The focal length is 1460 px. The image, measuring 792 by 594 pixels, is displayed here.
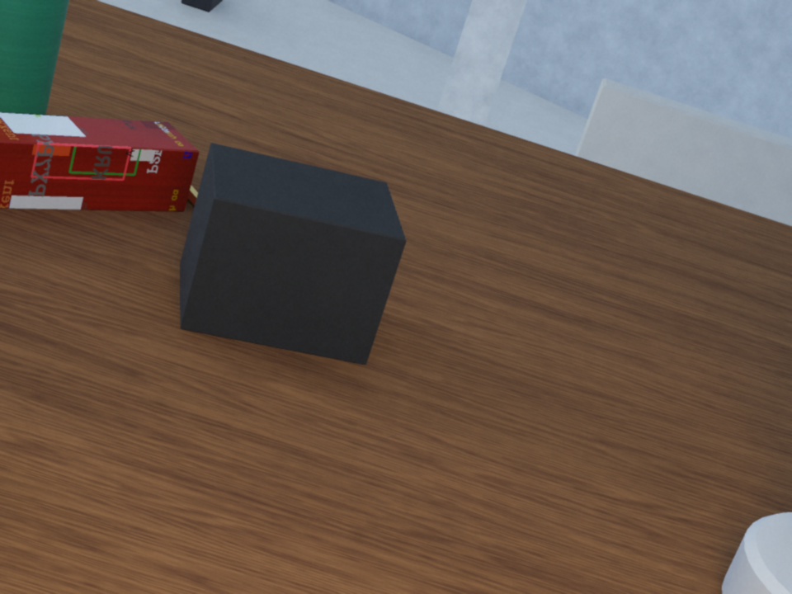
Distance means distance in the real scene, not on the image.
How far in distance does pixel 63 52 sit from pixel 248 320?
0.421m

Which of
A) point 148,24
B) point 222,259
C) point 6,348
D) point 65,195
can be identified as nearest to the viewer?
point 6,348

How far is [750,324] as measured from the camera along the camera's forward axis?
0.997 meters

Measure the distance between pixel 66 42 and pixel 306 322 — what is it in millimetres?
454

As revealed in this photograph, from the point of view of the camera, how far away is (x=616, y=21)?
418.8cm

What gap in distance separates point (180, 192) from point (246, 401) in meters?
0.213

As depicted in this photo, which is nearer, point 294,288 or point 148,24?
point 294,288

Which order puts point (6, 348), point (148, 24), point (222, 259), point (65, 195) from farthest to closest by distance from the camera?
point (148, 24)
point (65, 195)
point (222, 259)
point (6, 348)

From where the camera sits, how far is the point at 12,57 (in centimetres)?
87.3

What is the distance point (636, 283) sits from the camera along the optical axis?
1004 millimetres

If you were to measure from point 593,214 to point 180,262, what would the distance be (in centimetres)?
40.2

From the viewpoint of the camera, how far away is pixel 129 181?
0.853 meters

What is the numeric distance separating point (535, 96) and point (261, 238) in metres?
3.691

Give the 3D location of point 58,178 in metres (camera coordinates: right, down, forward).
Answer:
(-0.191, -0.067, 0.826)

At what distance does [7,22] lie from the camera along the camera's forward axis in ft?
2.827

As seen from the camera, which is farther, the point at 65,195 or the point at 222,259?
the point at 65,195

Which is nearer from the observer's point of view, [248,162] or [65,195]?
[248,162]

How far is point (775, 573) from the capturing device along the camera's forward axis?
2.083 ft

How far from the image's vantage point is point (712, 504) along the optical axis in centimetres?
75.0

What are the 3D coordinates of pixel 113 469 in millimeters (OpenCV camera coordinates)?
(-120, 74, 621)

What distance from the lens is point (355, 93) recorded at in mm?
1207

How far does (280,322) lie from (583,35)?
3628 mm

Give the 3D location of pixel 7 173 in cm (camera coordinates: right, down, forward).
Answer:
(-21.5, -6.8, 80.7)
